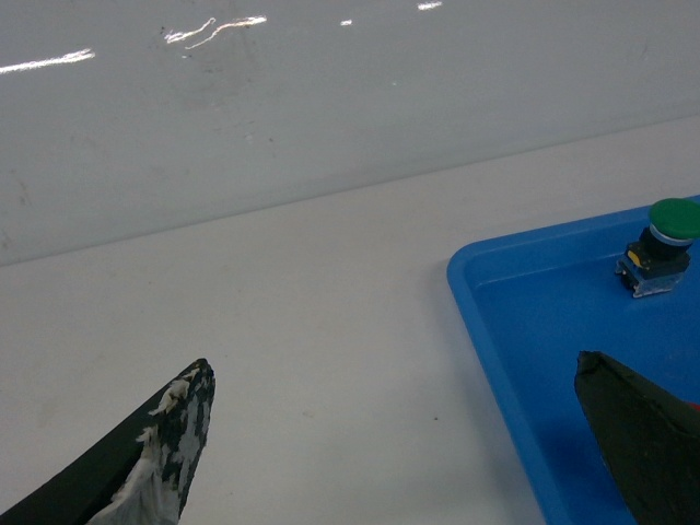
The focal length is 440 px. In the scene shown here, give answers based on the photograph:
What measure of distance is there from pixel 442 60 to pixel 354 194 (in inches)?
6.48

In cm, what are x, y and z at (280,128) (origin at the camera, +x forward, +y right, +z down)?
(46.9, -8.4, -15.7)

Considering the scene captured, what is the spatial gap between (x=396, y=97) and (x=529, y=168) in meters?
0.17

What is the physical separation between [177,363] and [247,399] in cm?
7.6

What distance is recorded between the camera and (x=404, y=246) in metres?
0.43

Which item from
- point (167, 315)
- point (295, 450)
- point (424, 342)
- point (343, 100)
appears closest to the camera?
point (295, 450)

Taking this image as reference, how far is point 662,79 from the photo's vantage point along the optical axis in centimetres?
50.2

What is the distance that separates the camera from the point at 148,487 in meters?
0.07

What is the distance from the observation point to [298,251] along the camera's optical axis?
440 mm

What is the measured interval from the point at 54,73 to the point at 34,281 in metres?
0.21

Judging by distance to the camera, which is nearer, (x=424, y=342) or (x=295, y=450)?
(x=295, y=450)

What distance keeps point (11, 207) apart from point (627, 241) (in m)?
0.60

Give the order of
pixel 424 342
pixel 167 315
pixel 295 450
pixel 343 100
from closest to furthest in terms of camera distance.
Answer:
pixel 295 450 < pixel 424 342 < pixel 167 315 < pixel 343 100

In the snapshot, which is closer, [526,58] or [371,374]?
[371,374]

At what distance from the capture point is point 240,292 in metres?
0.41

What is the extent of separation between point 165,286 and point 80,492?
0.40 metres

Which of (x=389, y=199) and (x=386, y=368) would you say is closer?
(x=386, y=368)

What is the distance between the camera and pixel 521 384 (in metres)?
0.32

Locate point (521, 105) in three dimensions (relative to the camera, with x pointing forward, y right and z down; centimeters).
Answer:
(49.4, 18.1, -19.2)

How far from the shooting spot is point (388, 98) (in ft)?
1.54

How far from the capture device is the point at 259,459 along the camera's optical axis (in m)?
0.31

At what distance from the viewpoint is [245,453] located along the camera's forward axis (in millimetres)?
315

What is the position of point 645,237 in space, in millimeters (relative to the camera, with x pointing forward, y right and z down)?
(323, 210, -28)
